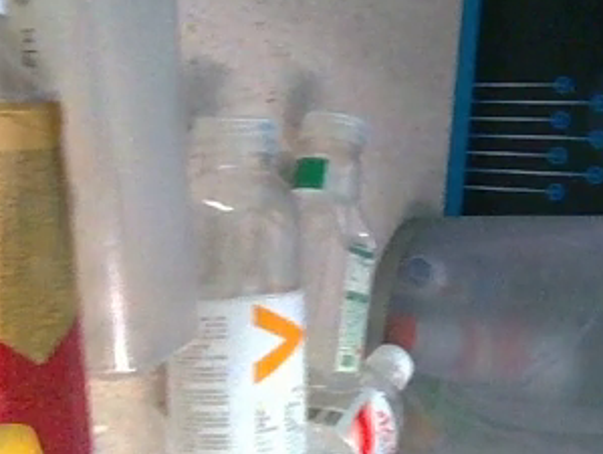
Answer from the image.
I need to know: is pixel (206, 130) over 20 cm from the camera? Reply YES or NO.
YES.
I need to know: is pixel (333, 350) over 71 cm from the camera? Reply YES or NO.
NO.
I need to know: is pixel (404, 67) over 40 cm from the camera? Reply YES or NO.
YES.
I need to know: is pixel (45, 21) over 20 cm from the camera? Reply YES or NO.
YES.
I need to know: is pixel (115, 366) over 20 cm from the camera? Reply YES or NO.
YES.
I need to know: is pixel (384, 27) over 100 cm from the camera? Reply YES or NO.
NO.
